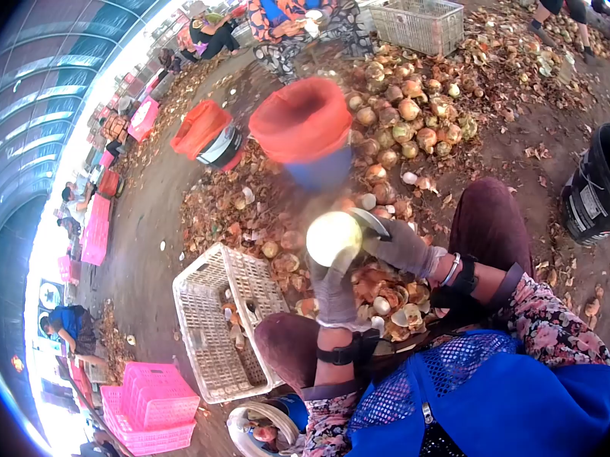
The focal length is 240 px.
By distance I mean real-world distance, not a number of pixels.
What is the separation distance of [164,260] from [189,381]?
0.836m

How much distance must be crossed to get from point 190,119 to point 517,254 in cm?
149.8

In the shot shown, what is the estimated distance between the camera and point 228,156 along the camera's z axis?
1211 mm

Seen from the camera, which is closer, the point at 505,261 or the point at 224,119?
the point at 505,261

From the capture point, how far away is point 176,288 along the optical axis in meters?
0.867

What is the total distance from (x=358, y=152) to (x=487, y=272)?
0.717m

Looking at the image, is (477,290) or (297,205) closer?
(477,290)

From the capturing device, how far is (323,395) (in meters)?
0.323

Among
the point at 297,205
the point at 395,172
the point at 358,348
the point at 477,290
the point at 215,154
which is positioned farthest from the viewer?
the point at 215,154

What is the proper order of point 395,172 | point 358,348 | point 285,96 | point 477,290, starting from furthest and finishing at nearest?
point 395,172 → point 285,96 → point 358,348 → point 477,290

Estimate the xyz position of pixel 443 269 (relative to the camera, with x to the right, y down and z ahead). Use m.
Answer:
(0.198, 0.063, 0.294)

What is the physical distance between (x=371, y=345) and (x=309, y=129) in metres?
0.555

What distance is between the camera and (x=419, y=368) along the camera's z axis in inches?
9.70

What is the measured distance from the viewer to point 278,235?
1.008m

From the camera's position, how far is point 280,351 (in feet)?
1.278

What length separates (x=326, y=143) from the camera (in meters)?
0.678

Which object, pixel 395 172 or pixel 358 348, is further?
pixel 395 172

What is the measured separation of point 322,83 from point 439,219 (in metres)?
0.619

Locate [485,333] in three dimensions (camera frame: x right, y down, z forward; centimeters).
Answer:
(23.7, 14.7, 22.0)

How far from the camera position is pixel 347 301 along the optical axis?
0.353 metres

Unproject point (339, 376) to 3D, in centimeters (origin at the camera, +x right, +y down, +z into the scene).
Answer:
(5.2, 24.3, 32.4)

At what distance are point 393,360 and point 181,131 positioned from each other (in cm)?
143.9

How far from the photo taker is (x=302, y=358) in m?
0.389
